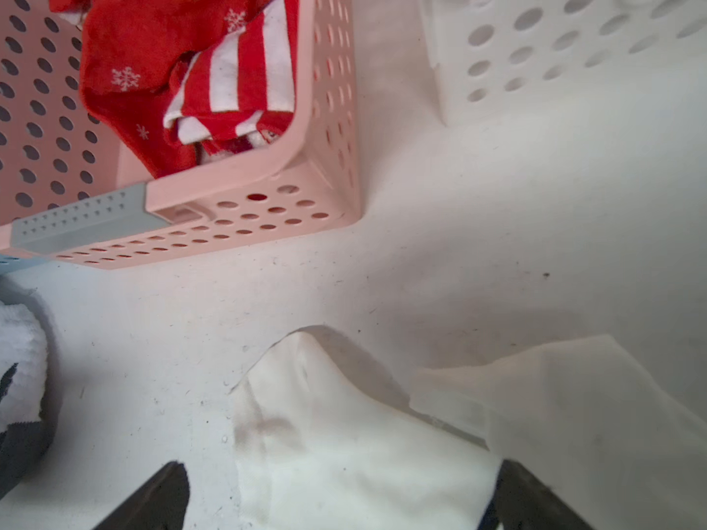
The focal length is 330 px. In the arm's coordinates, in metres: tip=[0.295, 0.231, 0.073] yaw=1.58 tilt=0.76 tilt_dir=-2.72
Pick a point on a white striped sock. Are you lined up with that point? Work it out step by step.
White striped sock: pixel (351, 473)
Where the gripper would land, going straight down: (390, 437)
Gap right in the picture ≈ -0.020 m
Gap up in the picture ≈ -0.017 m
Picture right, in the arm's axes = (cos(yaw), sin(yaw)) = (cos(1.58), sin(1.58)) = (-0.009, 1.000)
Picture up, in the arm's axes = (-sin(yaw), cos(yaw)) = (-1.000, -0.009)
Move = gap right · picture right + gap up · picture up = -0.020 · (-0.009, 1.000) + (-0.017) · (-1.000, -0.009) = (0.017, -0.020) m
Target = tip + move = (0.295, 0.231) + (0.017, -0.020) = (0.312, 0.211) m
Length of the move = √(0.017² + (-0.020)²) = 0.026 m
Lined up (within 0.02 m)? 0.026 ≥ 0.02, so no
